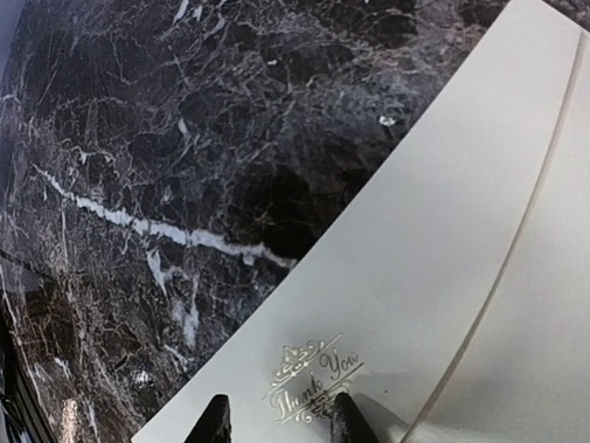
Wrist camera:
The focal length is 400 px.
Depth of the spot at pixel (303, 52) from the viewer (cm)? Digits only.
11.1
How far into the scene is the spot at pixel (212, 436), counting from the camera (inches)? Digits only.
2.9
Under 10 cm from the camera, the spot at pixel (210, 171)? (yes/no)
no
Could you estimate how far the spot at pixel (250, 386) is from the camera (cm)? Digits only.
11.8
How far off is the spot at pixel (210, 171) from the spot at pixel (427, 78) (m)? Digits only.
0.077
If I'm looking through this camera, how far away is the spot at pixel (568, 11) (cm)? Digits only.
6.6
